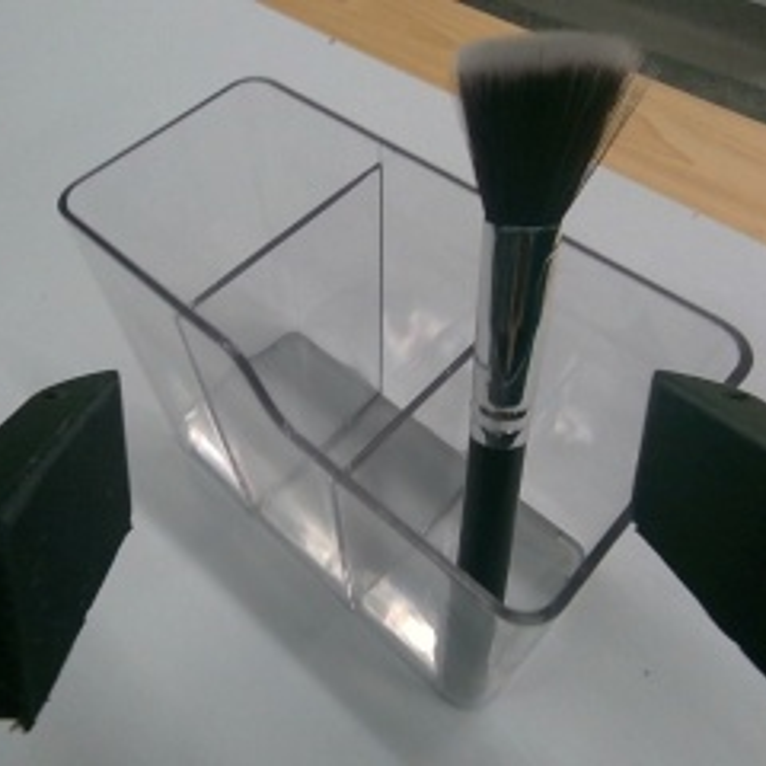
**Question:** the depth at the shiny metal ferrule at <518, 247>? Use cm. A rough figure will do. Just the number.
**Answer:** 12

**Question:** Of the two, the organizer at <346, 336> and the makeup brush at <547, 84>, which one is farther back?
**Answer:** organizer

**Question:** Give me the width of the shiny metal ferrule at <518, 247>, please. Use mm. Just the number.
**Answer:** 10

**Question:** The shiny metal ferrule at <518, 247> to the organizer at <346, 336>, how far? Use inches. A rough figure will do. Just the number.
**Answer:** 3

